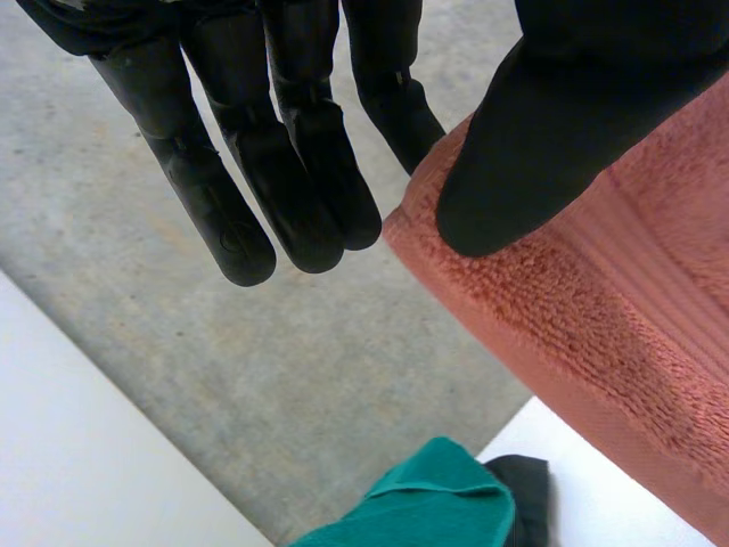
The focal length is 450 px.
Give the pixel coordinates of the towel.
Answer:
(615,331)

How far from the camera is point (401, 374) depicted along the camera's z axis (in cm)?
70.8

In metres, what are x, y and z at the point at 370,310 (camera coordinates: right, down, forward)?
(0.008, 0.053, 0.712)

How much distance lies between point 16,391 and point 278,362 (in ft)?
1.137

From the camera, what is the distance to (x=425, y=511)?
379mm

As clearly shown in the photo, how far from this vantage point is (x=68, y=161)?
700 mm

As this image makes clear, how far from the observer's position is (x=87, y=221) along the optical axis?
695 mm

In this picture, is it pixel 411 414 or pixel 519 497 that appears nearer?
pixel 519 497

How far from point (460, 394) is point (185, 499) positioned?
1.410 ft

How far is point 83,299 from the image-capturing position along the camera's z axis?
2.257ft

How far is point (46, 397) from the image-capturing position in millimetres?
599

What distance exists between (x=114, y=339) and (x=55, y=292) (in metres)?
0.117

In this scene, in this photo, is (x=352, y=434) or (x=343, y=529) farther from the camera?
(x=352, y=434)

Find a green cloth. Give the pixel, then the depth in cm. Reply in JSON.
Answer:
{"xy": [433, 501], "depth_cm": 39.0}

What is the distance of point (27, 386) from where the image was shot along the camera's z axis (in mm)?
599

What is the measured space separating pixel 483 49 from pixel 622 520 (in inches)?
27.48

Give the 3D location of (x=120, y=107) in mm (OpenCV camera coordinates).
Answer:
(-393, -272, 710)

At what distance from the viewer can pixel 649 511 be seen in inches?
15.03

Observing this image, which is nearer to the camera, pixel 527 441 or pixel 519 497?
pixel 519 497
